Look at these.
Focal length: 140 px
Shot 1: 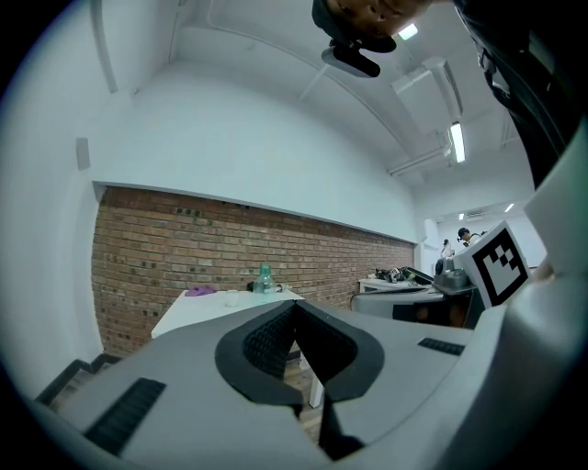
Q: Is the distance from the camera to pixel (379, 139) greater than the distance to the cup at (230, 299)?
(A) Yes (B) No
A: A
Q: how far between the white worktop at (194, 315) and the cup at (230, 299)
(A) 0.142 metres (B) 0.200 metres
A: B
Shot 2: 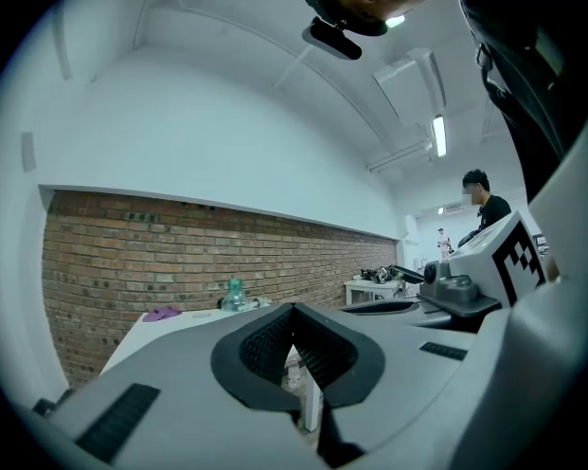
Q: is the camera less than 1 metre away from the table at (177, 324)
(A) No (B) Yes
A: B
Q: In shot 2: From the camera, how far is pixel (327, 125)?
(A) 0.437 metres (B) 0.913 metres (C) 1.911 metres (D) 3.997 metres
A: C
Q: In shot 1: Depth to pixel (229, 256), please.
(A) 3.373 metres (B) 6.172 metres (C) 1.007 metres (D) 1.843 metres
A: C
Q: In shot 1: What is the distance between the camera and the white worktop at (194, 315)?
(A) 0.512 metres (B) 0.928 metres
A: A
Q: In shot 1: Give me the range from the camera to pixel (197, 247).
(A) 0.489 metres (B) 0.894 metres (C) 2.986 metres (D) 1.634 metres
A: B
